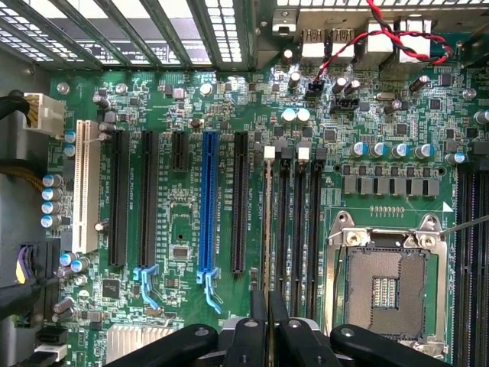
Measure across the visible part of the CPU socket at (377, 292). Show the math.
Physical span ~ 5.0 cm
Endpoints: (346, 290), (423, 295)
Apparent span = sqrt((423 - 346)**2 + (295 - 290)**2) = 77 px
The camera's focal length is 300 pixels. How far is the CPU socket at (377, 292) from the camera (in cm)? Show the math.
Distance = focal length * physical span / apparent span = 300 * 5.0 / 77 = 19.5 cm
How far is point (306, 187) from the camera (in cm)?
19.8
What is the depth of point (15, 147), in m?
0.193
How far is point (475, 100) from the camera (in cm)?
19.3
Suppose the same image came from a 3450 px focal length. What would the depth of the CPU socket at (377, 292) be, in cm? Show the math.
Distance = focal length * physical span / apparent span = 3450 * 5.0 / 77 = 224.0 cm
